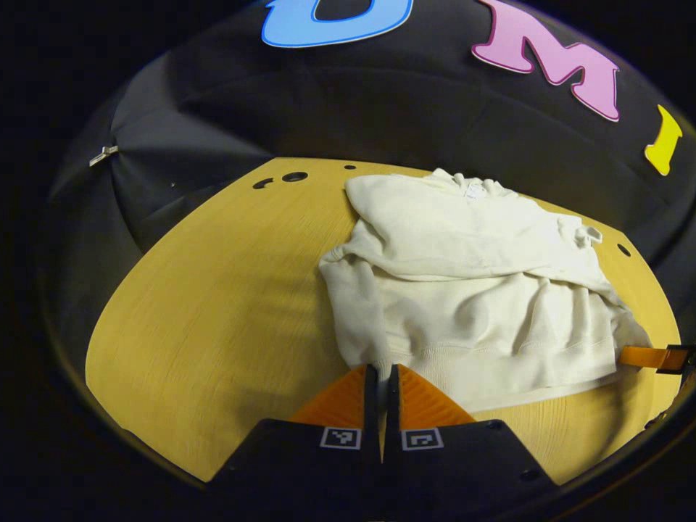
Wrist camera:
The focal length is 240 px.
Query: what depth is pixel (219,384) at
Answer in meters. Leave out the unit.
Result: 0.152
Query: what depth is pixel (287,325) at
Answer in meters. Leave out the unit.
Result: 0.199
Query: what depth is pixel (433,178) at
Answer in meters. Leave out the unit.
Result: 0.389
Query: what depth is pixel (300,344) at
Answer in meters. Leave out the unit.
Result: 0.185
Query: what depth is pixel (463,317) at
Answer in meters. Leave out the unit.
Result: 0.180
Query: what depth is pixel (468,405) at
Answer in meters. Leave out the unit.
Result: 0.119
